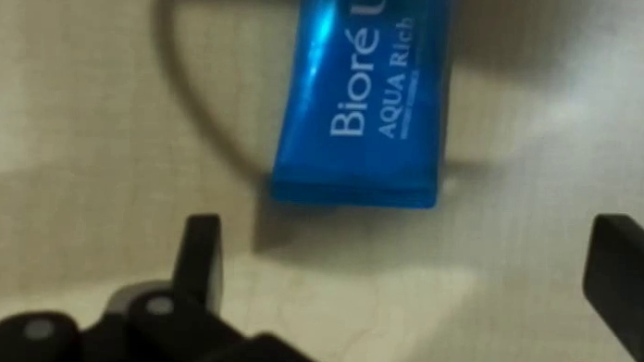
Q1. How far does pixel (136, 56) sit from pixel (306, 330)? In inches, please.
A1. ~4 inches

Q2. Find the depth of pixel (397, 206). In inches, please.
A2. ~9 inches

Q3. Checking: how far is pixel (353, 216) from my camera right now? In inches, please.
A3. ~9 inches

Q4. From this vantage point, how far off is pixel (117, 174)? In inches, please.
A4. ~8 inches

Q5. How much is the distance from pixel (117, 174) to pixel (478, 302)? In inches, please.
A5. ~5 inches

